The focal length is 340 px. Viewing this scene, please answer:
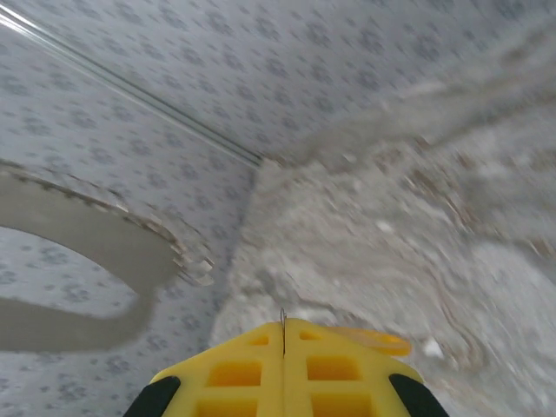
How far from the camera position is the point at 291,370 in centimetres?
6.5

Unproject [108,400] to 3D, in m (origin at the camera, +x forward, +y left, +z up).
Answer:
(0.684, 0.348, -0.392)

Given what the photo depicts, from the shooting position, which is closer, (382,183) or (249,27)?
(382,183)

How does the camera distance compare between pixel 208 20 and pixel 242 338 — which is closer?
pixel 242 338

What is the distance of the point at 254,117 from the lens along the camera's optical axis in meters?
0.820

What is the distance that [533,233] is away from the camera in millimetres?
342

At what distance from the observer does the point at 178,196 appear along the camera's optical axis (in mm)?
840

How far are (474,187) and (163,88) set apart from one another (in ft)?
2.267

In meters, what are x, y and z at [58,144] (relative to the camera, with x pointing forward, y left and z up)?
(0.703, 0.462, 0.135)

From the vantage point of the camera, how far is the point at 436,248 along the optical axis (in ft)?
1.376

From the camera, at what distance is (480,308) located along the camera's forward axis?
352mm

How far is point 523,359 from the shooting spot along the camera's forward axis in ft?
1.011

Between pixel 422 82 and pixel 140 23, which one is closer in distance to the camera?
pixel 422 82

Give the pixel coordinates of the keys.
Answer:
(375, 340)

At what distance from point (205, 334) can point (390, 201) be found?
1.868 ft

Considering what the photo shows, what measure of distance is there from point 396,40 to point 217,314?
27.95 inches

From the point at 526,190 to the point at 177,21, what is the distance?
59.9 cm

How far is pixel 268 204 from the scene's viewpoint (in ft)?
2.635
